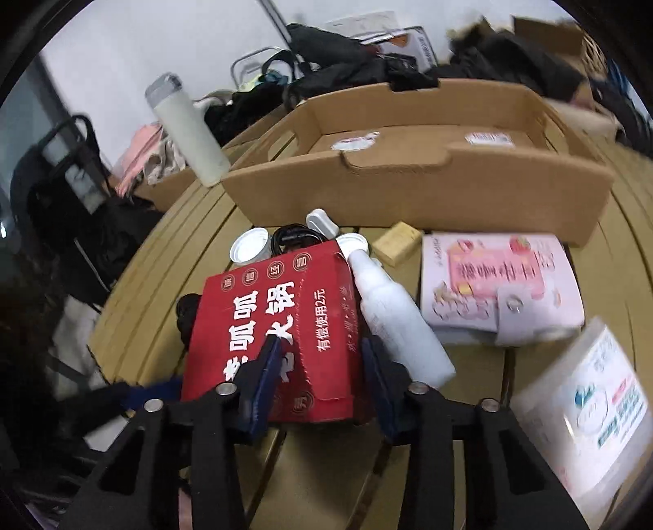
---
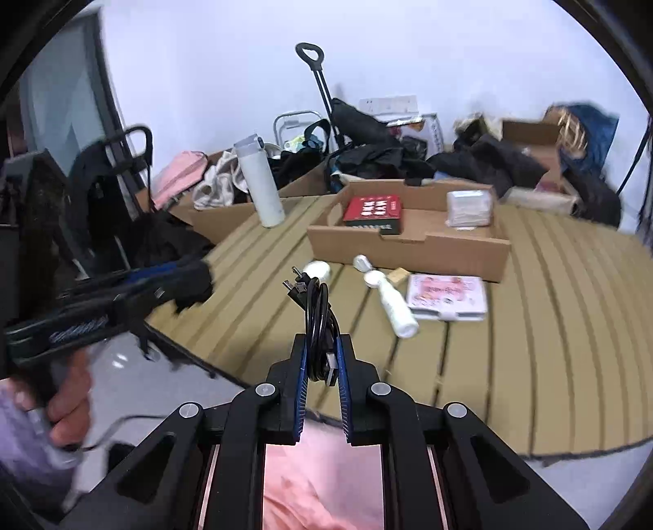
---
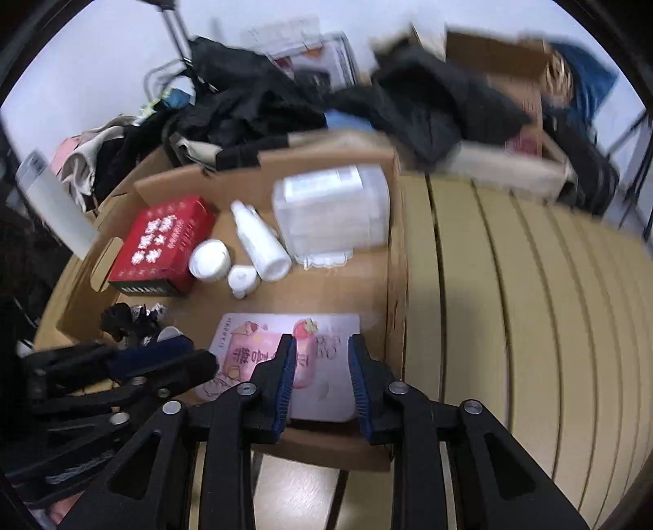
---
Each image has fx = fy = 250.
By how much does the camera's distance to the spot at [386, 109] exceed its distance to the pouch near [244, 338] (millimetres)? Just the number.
90

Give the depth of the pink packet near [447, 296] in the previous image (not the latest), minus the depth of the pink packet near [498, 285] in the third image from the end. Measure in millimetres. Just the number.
173

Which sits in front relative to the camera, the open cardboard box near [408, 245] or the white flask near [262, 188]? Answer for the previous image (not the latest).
open cardboard box

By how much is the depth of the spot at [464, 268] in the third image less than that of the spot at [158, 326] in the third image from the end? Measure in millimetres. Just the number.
32

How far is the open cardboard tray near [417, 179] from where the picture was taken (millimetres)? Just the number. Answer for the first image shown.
139

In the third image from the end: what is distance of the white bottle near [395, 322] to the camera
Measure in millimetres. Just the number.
119

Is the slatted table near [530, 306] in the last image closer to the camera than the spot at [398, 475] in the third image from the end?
no

